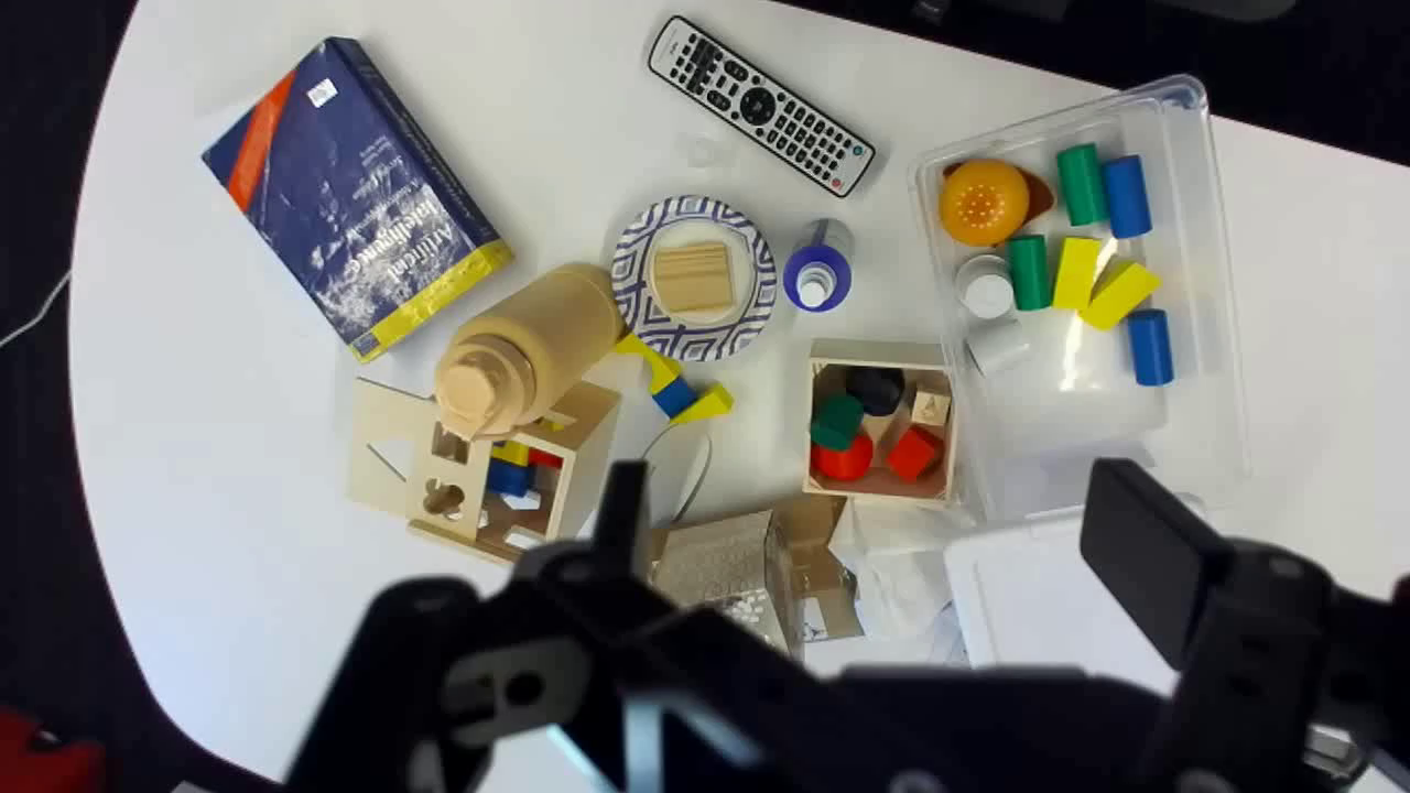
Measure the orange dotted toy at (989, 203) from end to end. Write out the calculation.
Actual span ≈ 7.1 cm
Endpoints: (940, 203), (1028, 203)
Span in pixels = 1028 − 940 = 88 px
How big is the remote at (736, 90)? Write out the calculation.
Actual span ≈ 20.6 cm
Endpoints: (657, 37), (860, 175)
Span in pixels = √((860 − 657)² + (175 − 37)²) = 245 px
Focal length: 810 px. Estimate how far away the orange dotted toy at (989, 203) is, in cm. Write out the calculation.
Depth = focal length × actual span / span in pixels = 810 × 7.1 / 88 = 65.4 cm
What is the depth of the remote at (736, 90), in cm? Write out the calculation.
Depth = focal length × actual span / span in pixels = 810 × 20.6 / 245 = 68.1 cm
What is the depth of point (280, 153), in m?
0.739
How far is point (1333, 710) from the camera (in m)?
0.114
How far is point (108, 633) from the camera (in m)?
2.086
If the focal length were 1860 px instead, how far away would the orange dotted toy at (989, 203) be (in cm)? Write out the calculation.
Depth = focal length × actual span / span in pixels = 1860 × 7.1 / 88 = 150.1 cm
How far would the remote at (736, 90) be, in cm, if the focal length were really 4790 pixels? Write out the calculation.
Depth = focal length × actual span / span in pixels = 4790 × 20.6 / 245 = 402.8 cm
